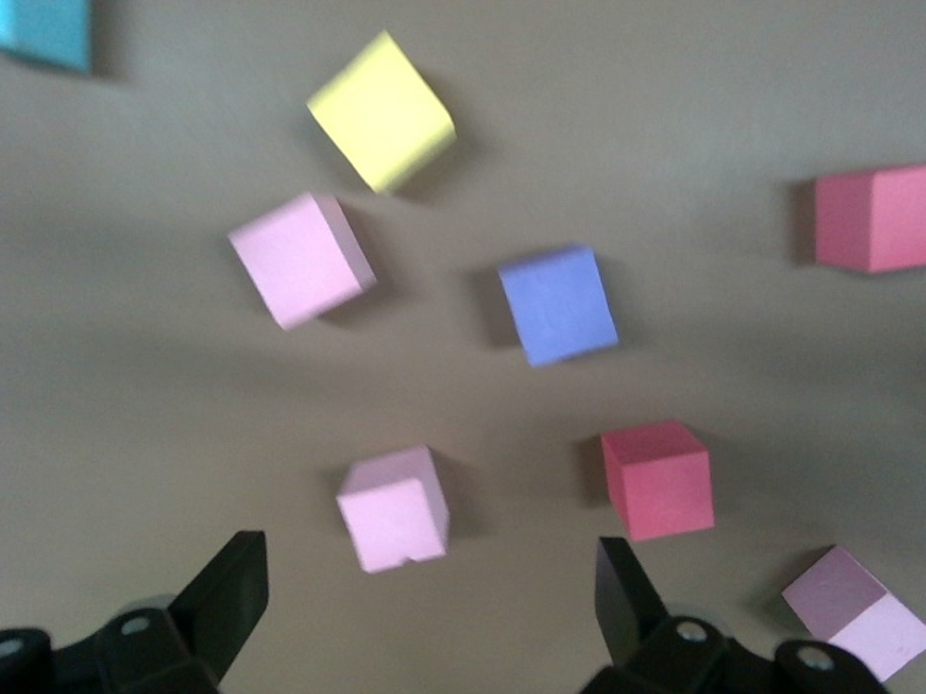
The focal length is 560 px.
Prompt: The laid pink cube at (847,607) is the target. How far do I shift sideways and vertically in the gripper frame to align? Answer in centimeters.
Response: right 29.6, down 15.2

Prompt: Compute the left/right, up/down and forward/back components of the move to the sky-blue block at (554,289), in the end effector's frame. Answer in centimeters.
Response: right 6.5, up 8.5, forward 19.6

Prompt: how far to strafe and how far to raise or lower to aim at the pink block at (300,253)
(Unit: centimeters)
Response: left 9.3, up 10.7

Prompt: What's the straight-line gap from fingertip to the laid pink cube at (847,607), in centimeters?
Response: 41.2

